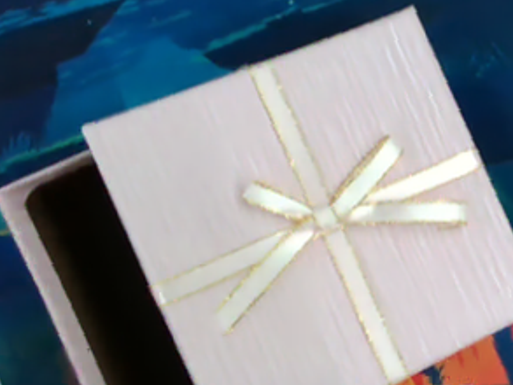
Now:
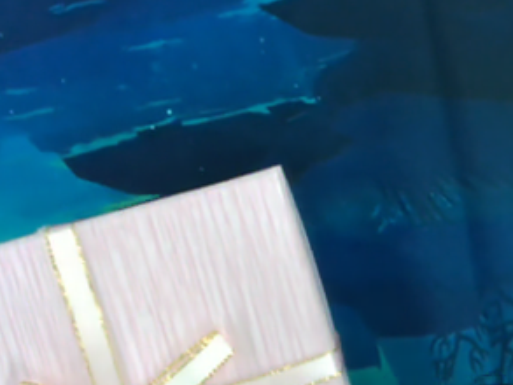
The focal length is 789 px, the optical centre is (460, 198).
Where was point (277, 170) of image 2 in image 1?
[412, 9]
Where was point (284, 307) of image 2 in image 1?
[434, 115]
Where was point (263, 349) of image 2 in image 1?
[422, 149]
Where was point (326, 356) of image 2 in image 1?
[469, 151]
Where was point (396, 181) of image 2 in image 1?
[486, 33]
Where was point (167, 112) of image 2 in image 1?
[289, 3]
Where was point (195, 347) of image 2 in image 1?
[372, 150]
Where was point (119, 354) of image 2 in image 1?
[317, 159]
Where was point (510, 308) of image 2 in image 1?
out of view
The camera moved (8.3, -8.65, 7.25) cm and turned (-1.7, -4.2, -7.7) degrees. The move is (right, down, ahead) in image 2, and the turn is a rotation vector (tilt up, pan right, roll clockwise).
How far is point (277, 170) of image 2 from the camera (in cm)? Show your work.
Match in image 1: (412, 9)
Lens distortion: small
With the camera's turn undone = (412, 9) rotated by (1.7, 4.2, 7.7) degrees = (497, -17)
Disparity in x = 497 - 277 = 220 px
Pixels from centre = 497 - 460 = 37 px
Depth = (focal length * move right - pixels from centre * move ahead) / disparity = (789 * 8.3 - 37 * 7.25) / 220 = (6548.7 - 268.25) / 220 = 6280.45 / 220 = 28.5 cm
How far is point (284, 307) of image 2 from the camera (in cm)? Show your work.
Match in image 1: (434, 115)
Lens distortion: small
With the camera's turn undone = (434, 115) rotated by (1.7, 4.2, 7.7) degrees = (505, 92)
Disparity in x = 505 - 284 = 221 px
Pixels from centre = 505 - 460 = 45 px
Depth = (focal length * move right - pixels from centre * move ahead) / disparity = (789 * 8.3 - 45 * 7.25) / 221 = (6548.7 - 326.25) / 221 = 6222.45 / 221 = 28.2 cm
